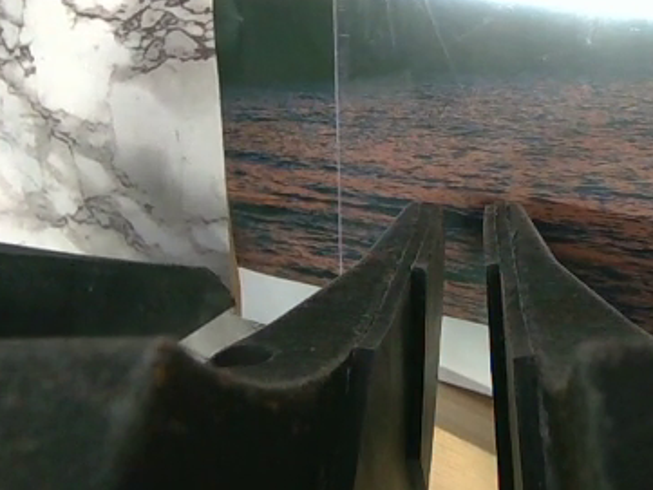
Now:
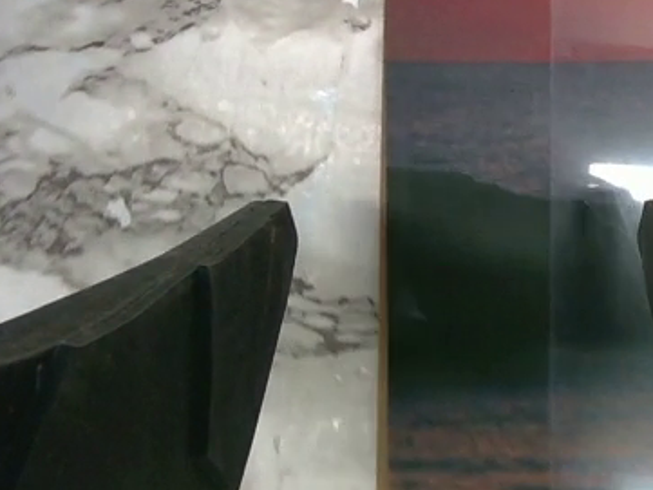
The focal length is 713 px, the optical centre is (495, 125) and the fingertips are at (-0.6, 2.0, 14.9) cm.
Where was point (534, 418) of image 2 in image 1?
[325, 122]
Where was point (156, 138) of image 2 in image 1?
out of view
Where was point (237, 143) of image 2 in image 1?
out of view
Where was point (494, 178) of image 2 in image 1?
out of view
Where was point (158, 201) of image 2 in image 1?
out of view
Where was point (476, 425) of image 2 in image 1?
[283, 124]
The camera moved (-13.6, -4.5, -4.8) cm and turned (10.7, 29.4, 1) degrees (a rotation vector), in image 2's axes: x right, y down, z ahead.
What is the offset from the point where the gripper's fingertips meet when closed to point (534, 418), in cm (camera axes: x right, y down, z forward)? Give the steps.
Match in image 1: (325, 122)
Lens distortion: small
Without the rotation = (325, 122) rotated by (-10.7, -29.4, -1) degrees = (-175, 290)
Parallax in x = -175 - 534 = -709 px
Pixels from centre = -175 - 495 = -670 px
Depth = (focal length × move right - pixels from centre × move ahead) / parallax = (713 × (-13.6) - (-670) × (-4.8)) / (-709) = (-9696.8 - 3216) / (-709) = -12912.8 / (-709) = 18.2 cm
Right of the camera = (x - centre x) × depth / focal length = (534 - 495) × 18.2 / 713 = 1.0 cm
Down from the camera = (y - centre y) × depth / focal length = (418 - 125) × 18.2 / 713 = 7.5 cm
From the fingertips = (right, down, depth) - fingertips = (1.0, 7.5, 18.2) - (-0.6, 2.0, 14.9) = (1.6, 5.5, 3.3) cm
If I closed now, would that point be between the fingertips? no
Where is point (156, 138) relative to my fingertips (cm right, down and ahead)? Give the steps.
Match in image 1: out of view, so can't triangulate
Depth by eye ≈ 19.3 cm
Right of the camera = (x - centre x) × depth / focal length = (156 - 495) × 19.3 / 713 = -9.2 cm
Down from the camera = (y - centre y) × depth / focal length = (138 - 125) × 19.3 / 713 = 0.4 cm
From the fingertips = (right, down, depth) - fingertips = (-9.2, 0.4, 19.3) - (-0.6, 2.0, 14.9) = (-8.6, -1.6, 4.4) cm
If I closed now, would that point be between the fingertips? no
